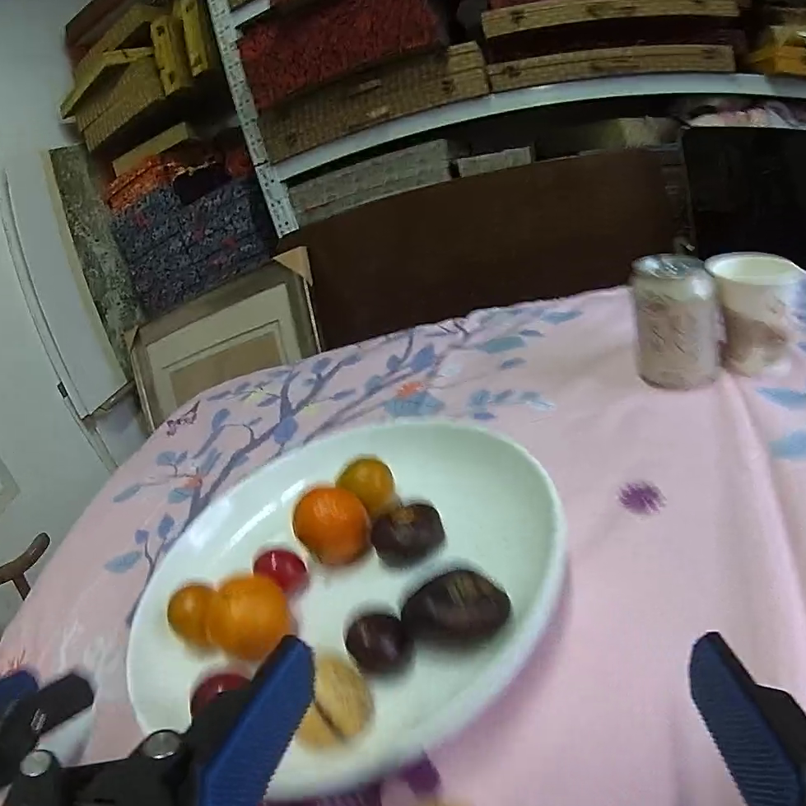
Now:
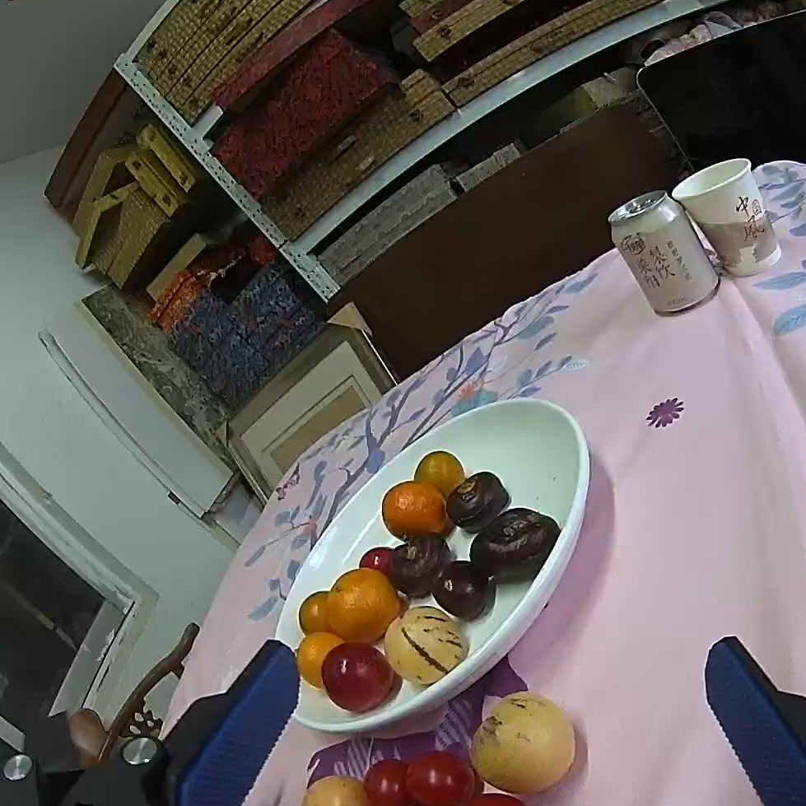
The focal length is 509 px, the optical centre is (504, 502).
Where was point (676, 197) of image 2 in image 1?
[713, 273]
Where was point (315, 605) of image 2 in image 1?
[191, 599]
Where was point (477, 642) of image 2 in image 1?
[390, 715]
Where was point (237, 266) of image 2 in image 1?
[208, 169]
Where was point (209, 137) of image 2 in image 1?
[241, 29]
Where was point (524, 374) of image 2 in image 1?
[479, 392]
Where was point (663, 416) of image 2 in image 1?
[638, 503]
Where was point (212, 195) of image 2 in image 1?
[216, 89]
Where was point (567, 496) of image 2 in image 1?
[528, 572]
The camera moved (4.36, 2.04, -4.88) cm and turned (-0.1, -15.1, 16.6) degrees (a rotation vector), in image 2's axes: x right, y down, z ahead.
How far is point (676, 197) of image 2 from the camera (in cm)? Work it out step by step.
Same point in image 1: (713, 273)
Lens distortion: too large to triangulate
Depth by eye ~ 32.5 cm
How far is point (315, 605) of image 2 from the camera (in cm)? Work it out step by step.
Same point in image 1: (191, 599)
Lens distortion: too large to triangulate
Depth by eye ~ 31.8 cm
